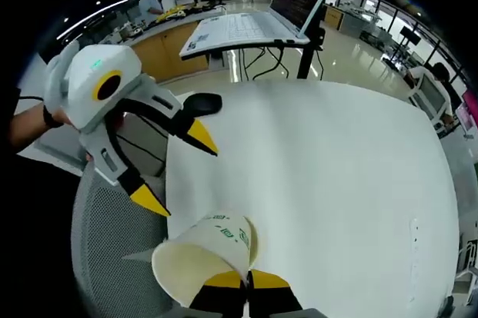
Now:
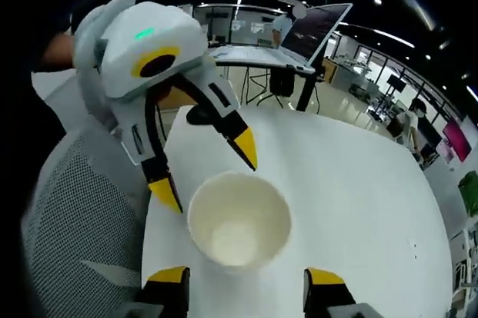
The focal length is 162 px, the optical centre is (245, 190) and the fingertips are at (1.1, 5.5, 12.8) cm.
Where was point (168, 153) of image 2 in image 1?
[168, 152]
